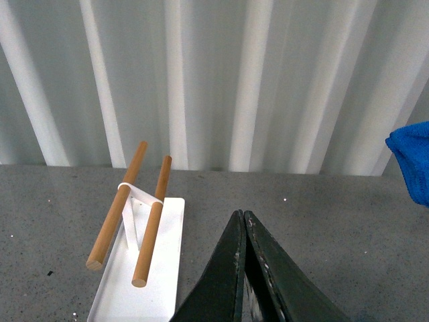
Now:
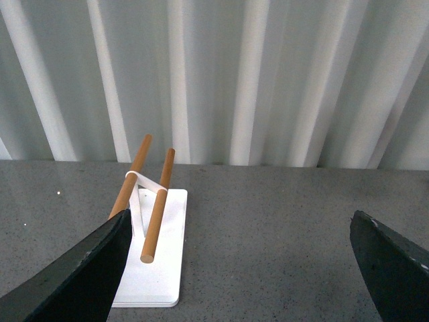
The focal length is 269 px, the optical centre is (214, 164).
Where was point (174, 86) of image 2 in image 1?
[172, 89]
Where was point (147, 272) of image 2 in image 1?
[140, 292]
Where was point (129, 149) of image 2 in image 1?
[124, 154]
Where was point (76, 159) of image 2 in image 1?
[69, 164]
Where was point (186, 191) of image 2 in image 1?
[183, 200]
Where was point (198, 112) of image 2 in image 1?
[196, 116]
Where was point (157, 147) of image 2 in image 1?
[153, 151]
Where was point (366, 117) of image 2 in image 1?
[371, 123]
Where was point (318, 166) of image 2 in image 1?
[321, 173]
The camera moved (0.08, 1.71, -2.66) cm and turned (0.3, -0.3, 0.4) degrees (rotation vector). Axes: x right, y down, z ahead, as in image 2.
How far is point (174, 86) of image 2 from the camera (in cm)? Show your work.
In image 1: (172, 89)
Lens distortion: small
Corrected for the turn = (172, 89) rotated by (-0.3, 0.3, -0.4) degrees = (173, 91)
Disparity in y = 91 − 86 = 5 px, too small to triangulate
Estimated depth ≈ 57.2 cm
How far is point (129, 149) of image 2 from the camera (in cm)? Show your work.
In image 1: (124, 154)
Lens distortion: small
Corrected for the turn = (124, 154) rotated by (-0.3, 0.3, -0.4) degrees = (126, 156)
Disparity in y = 156 − 149 = 7 px, too small to triangulate
Estimated depth ≈ 63.6 cm
